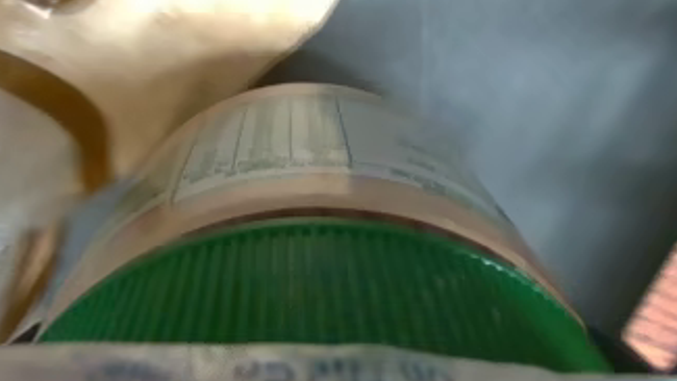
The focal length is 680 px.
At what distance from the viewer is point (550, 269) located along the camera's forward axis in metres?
0.161

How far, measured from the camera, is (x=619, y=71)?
5.76 inches

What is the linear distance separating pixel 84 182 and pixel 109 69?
0.078 ft

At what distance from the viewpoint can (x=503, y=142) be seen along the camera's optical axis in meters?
0.150

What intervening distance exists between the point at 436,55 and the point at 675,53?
52 millimetres

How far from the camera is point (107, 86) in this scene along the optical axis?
0.334 ft

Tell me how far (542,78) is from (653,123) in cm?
2.7

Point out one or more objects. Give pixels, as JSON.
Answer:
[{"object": "ribbed green lid", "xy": [315, 292]}]

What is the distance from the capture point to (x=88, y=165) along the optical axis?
112 mm

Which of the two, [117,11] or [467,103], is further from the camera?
[467,103]

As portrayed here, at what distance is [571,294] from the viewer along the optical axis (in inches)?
6.35

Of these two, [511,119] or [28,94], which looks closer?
[28,94]

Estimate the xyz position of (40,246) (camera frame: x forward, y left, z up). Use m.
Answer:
(0.127, 0.056, -0.010)

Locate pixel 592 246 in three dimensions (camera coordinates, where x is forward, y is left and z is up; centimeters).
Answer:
(15.7, -5.8, -1.2)

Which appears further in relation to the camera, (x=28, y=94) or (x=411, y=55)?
(x=411, y=55)

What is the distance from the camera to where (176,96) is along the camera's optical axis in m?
0.114

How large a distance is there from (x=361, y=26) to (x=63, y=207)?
0.068m

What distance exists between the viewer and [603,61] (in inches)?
5.72
